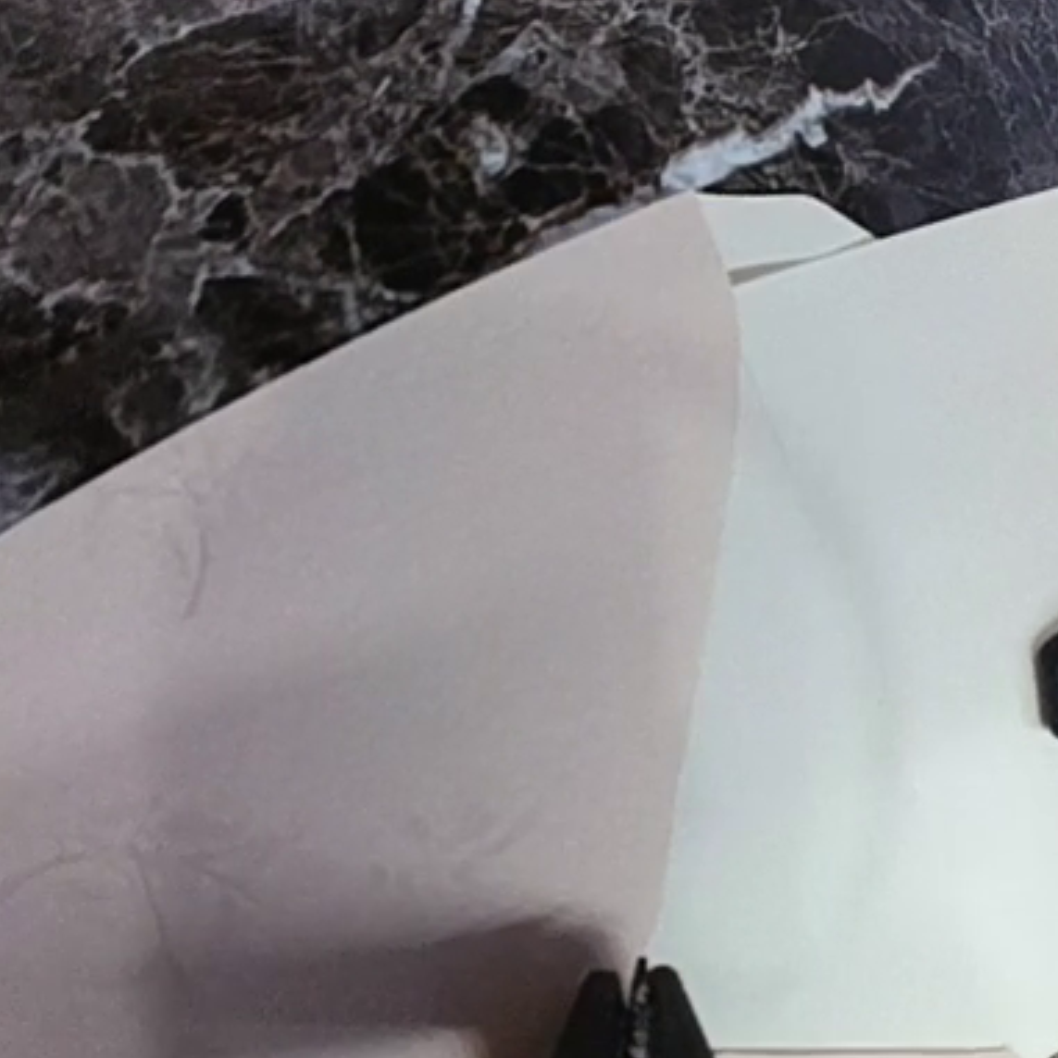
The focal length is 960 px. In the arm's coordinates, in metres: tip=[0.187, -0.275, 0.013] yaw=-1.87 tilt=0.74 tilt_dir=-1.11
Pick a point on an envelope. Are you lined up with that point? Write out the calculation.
Envelope: pixel (487, 665)
Where the gripper would land if lowered vertically: (614, 994)
Offset right in the image ~ -0.014 m
Offset up in the image ~ 0.038 m
Image right, in the arm's axes = (cos(yaw), sin(yaw)) = (cos(-1.87), sin(-1.87)) = (-0.295, -0.956)
Image up, in the arm's axes = (-sin(yaw), cos(yaw)) = (0.956, -0.295)
Move = offset right * image right + offset up * image up = -0.014 * (-0.295, -0.956) + 0.038 * (0.956, -0.295) = (0.040, 0.002) m
New position = tip + move = (0.187, -0.275) + (0.040, 0.002) = (0.227, -0.273) m
Length of the move = sqrt(0.040**2 + 0.002**2) = 0.040 m
Lined up (within 0.02 m)? 0.040 >= 0.02, so no
